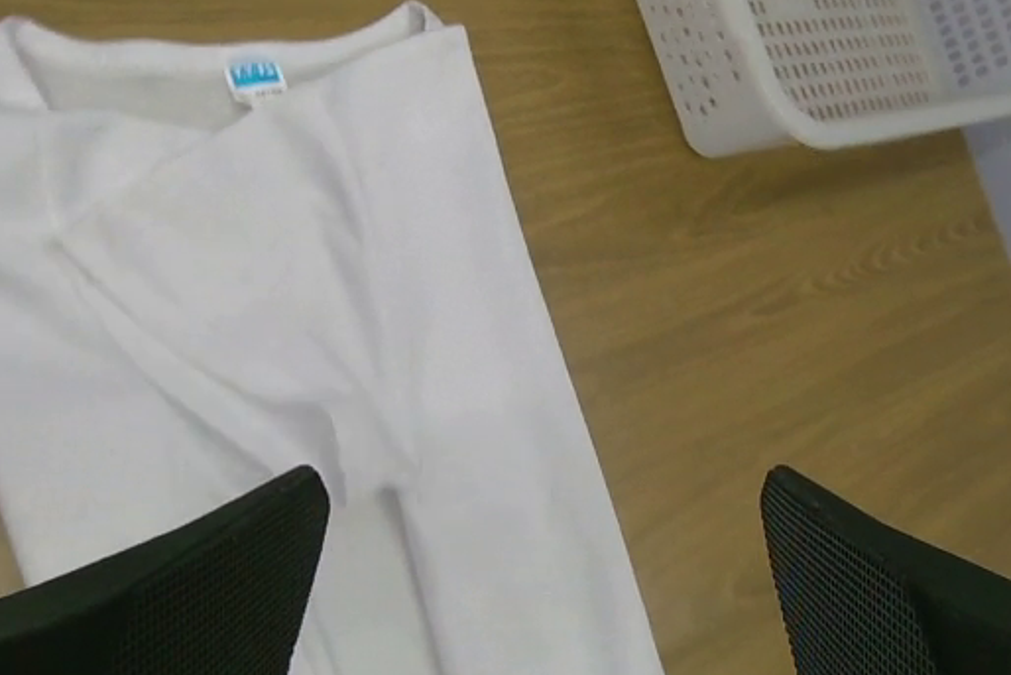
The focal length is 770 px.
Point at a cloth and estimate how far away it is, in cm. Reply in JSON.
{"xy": [201, 294], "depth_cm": 32.1}
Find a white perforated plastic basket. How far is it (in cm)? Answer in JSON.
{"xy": [823, 24], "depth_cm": 54.4}
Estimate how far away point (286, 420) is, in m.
0.329
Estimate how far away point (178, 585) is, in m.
0.094
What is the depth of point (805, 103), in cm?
52.1
